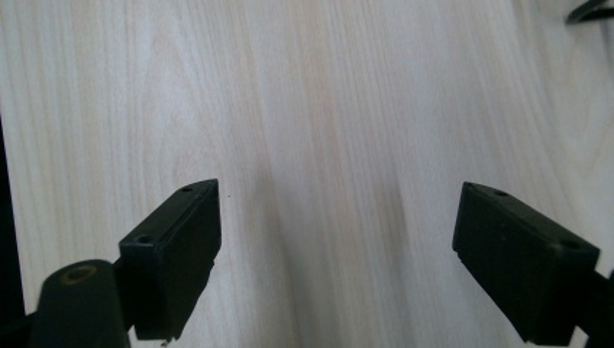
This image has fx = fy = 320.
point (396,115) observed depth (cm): 13.2
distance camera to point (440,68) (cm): 13.3
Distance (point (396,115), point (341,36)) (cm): 4.1
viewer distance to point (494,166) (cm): 13.2
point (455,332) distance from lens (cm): 12.8
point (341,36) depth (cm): 13.4
